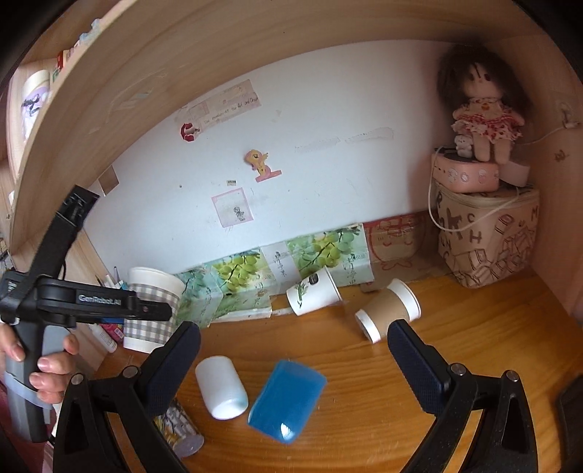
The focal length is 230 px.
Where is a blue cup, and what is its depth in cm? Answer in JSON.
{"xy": [286, 402], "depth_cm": 22.2}
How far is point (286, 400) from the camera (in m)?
0.224
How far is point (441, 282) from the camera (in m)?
0.347
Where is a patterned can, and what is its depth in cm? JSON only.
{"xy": [180, 432], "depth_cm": 20.1}
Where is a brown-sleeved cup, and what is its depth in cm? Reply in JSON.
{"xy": [387, 309], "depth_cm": 28.7}
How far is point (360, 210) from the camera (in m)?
0.404
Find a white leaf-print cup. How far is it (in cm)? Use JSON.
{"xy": [312, 296], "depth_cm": 37.7}
